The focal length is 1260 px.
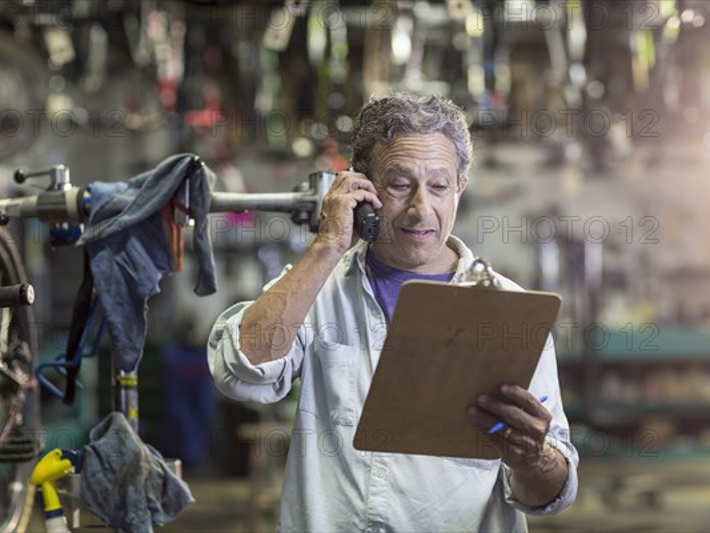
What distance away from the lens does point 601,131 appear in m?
7.01

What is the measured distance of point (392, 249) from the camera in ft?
8.35

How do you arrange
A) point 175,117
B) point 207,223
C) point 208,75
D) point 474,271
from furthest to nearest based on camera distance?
1. point 208,75
2. point 175,117
3. point 207,223
4. point 474,271

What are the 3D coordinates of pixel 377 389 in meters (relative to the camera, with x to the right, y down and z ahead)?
(0.04, 0.22, 2.20)

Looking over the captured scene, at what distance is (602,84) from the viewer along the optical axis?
6.48 meters

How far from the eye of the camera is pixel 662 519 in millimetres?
7497

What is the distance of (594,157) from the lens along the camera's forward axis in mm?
7391

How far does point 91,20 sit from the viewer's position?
5398 millimetres

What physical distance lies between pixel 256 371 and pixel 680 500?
659 cm

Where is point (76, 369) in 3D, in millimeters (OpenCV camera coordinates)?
(-690, 256, 3106)

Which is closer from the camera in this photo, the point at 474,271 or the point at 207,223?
the point at 474,271

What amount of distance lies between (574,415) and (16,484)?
6298 mm

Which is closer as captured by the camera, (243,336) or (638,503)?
(243,336)

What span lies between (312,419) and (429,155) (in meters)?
0.58

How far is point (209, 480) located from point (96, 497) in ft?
21.5

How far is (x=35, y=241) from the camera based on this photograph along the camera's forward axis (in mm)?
9318

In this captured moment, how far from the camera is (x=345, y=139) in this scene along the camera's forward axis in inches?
241

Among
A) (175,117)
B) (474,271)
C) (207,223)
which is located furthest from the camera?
(175,117)

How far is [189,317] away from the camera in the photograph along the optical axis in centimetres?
1058

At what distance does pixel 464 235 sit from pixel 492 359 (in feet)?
28.8

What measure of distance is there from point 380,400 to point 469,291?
274 millimetres

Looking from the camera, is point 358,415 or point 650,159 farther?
point 650,159

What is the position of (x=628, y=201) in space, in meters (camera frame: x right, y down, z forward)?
(2.50, -0.59, 11.54)
